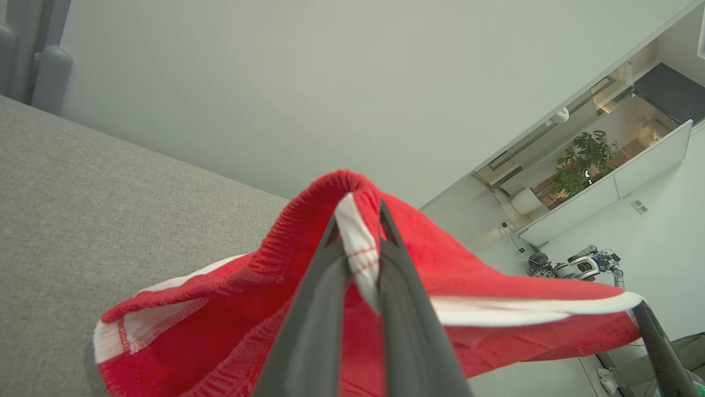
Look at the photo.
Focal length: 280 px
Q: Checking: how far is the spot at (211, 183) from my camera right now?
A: 30.4 centimeters
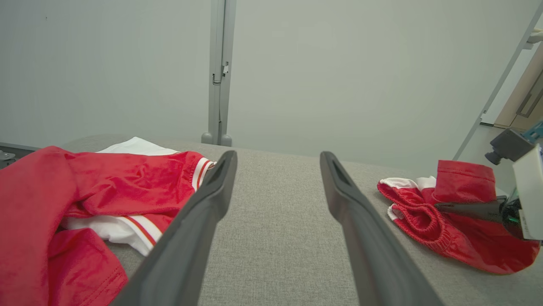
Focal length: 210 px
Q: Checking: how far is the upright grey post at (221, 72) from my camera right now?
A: 64.8 centimeters
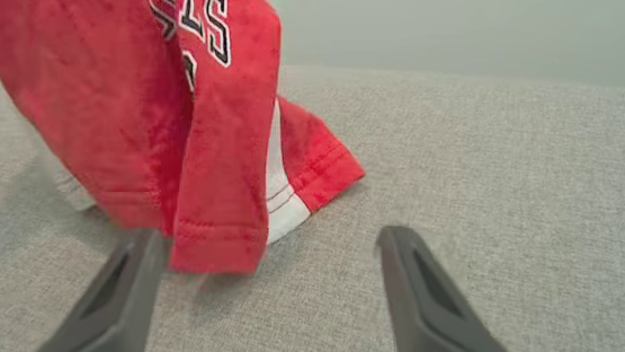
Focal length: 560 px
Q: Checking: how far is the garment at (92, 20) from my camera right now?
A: 17.7 centimeters
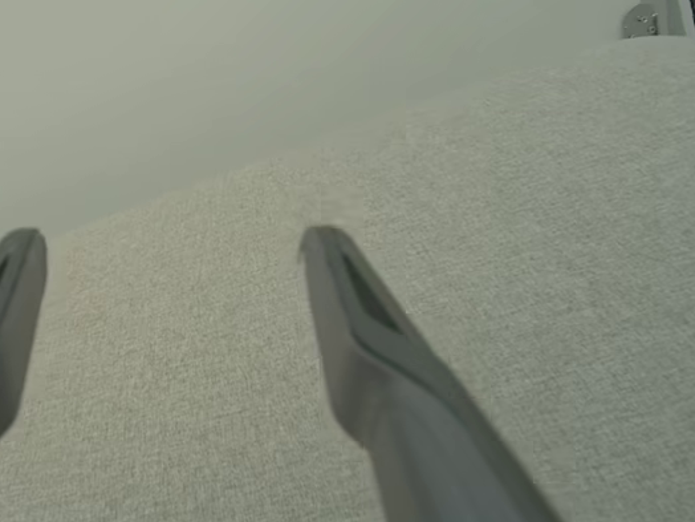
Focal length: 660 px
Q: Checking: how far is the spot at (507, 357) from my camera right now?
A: 27.1 centimeters
